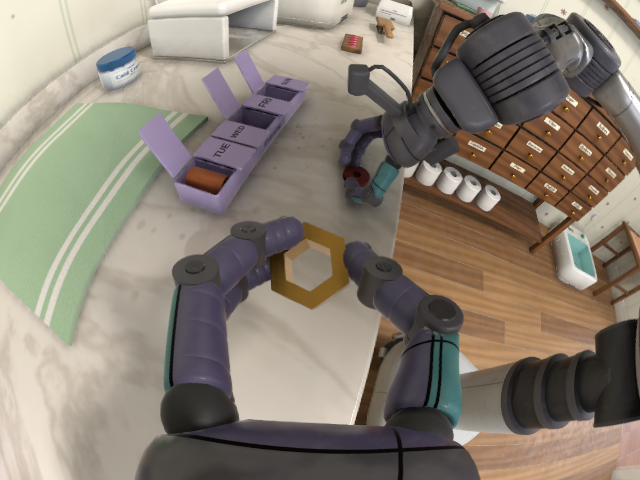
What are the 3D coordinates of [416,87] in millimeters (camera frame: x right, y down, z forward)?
(345, -545, 834)

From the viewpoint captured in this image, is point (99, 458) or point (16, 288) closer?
point (99, 458)

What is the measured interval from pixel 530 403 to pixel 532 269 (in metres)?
1.332

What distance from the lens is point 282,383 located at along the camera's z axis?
15.5 cm

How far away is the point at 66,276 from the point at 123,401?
0.110 m

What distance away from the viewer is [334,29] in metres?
0.511

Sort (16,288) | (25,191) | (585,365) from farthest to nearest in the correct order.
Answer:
(585,365), (25,191), (16,288)

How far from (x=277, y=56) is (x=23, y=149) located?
43.7 centimetres

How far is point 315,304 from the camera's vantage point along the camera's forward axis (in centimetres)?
8.7

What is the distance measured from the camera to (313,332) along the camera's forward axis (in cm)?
17.5

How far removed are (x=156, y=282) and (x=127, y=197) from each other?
88 millimetres

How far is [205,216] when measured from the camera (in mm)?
208

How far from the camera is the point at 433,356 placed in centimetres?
5.1

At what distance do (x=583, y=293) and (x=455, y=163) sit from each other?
4.348 feet

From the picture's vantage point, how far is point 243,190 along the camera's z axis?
22.6cm

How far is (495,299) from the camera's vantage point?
1.127 meters

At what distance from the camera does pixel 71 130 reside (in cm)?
23.6

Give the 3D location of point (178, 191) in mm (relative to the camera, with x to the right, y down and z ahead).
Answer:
(-114, -39, 199)

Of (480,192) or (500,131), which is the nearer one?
(500,131)

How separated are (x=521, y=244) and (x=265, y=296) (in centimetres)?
170.7

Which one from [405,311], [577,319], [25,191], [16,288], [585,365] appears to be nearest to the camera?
[405,311]

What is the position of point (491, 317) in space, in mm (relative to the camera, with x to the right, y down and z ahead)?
(802, 362, 1075)

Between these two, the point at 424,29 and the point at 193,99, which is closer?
the point at 193,99
